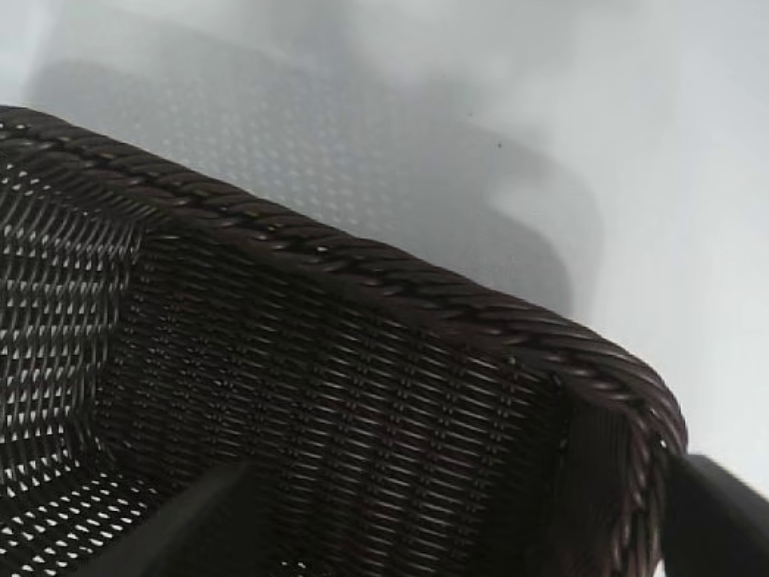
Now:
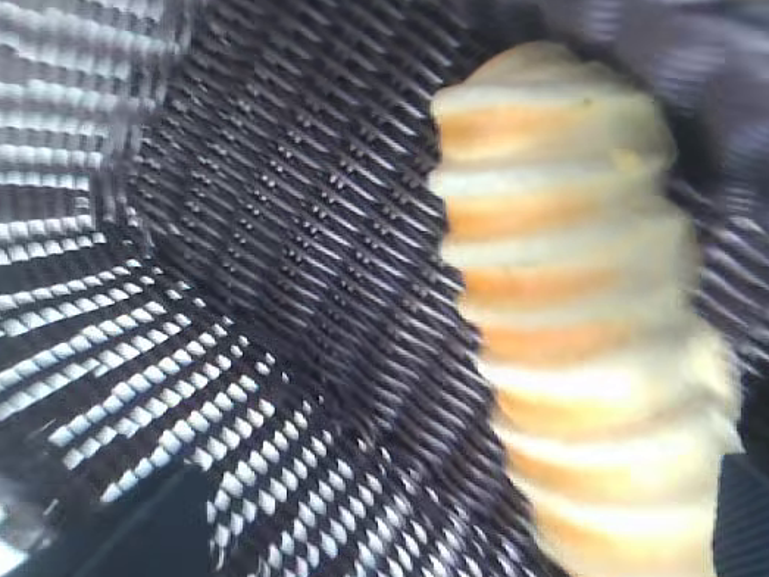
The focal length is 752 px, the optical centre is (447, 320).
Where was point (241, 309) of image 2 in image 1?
[182, 488]
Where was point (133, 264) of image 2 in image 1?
[102, 476]
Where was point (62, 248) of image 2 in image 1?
[50, 476]
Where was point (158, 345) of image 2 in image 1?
[125, 526]
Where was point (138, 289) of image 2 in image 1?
[108, 492]
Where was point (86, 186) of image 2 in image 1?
[61, 430]
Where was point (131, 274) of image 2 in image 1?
[102, 483]
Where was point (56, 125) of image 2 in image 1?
[37, 395]
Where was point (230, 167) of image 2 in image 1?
[158, 392]
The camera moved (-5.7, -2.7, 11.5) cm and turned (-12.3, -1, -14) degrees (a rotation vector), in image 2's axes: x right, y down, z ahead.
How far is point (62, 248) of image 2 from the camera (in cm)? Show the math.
Match in image 1: (50, 476)
Lens distortion: small
Corrected for the turn = (50, 476) rotated by (12.3, 1, 14) degrees = (63, 216)
Disparity in y = 216 - 248 = -32 px
Pixels from centre = 216 - 320 = -104 px
Depth = (focal length × move down - pixels from centre × move ahead) / disparity = (752 × (-2.7) - (-104) × 11.5) / (-32) = (-2030.4 - (-1196)) / (-32) = -834.4 / (-32) = 26.1 cm
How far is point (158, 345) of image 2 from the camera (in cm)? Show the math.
Match in image 1: (125, 526)
Lens distortion: small
Corrected for the turn = (125, 526) rotated by (12.3, 1, 14) degrees = (128, 282)
Disparity in y = 282 - 345 = -63 px
Pixels from centre = 282 - 320 = -38 px
Depth = (focal length × move down - pixels from centre × move ahead) / disparity = (752 × (-2.7) - (-38) × 11.5) / (-63) = (-2030.4 - (-437)) / (-63) = -1593.4 / (-63) = 25.3 cm
